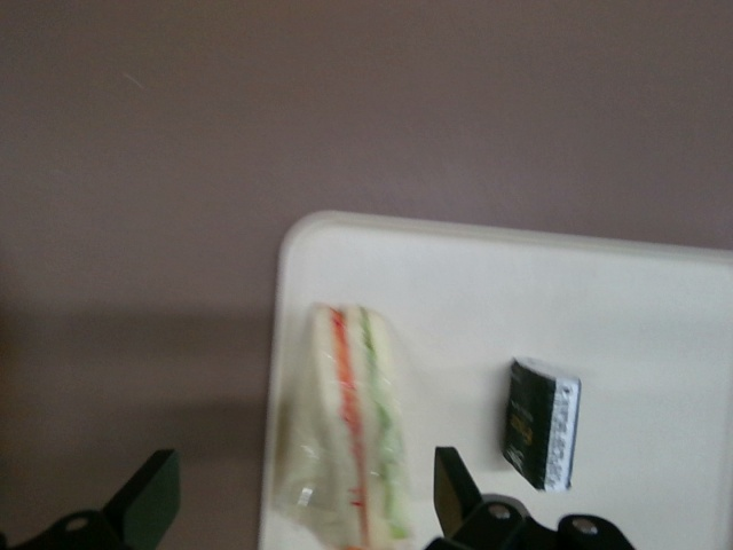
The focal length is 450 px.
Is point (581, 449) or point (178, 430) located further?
point (581, 449)

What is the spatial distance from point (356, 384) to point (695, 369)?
0.266 meters

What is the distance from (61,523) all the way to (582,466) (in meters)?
0.335

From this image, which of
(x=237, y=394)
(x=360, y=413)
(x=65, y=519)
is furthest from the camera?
(x=237, y=394)

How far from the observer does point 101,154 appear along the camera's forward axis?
0.290 metres

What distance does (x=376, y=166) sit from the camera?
1.020 feet

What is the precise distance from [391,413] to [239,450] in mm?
107

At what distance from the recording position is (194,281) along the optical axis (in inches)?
11.70

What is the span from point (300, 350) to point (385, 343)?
0.058 meters

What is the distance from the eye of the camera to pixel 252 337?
30.2 cm

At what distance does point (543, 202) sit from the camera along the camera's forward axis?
32.6 centimetres

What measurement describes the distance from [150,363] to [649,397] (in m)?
0.363

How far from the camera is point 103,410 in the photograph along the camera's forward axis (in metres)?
0.291

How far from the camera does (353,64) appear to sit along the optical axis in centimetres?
30.9

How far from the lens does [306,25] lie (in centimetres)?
30.5

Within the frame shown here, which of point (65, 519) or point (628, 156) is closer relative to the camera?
point (65, 519)

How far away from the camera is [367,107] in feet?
1.017

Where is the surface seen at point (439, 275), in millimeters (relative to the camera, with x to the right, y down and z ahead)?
(49, -4, 315)

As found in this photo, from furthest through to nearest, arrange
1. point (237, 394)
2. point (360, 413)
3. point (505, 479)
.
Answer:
point (505, 479) → point (237, 394) → point (360, 413)

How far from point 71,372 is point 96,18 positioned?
23.2 cm

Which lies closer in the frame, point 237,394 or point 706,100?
point 237,394

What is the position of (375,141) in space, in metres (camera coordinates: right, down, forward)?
(0.004, -0.098, 0.311)

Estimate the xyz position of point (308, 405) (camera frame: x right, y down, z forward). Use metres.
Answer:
(-0.040, 0.082, 0.294)
